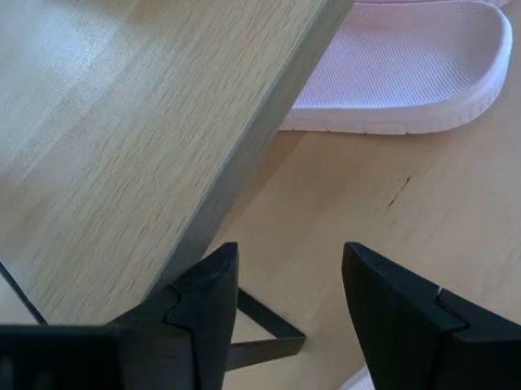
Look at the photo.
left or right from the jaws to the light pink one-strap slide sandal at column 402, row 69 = Right.
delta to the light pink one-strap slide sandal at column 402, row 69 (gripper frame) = 8.4 cm right, 5.7 cm up and 13.4 cm forward.
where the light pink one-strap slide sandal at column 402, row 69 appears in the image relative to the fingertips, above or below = Above.
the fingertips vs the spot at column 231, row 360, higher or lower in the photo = Higher.
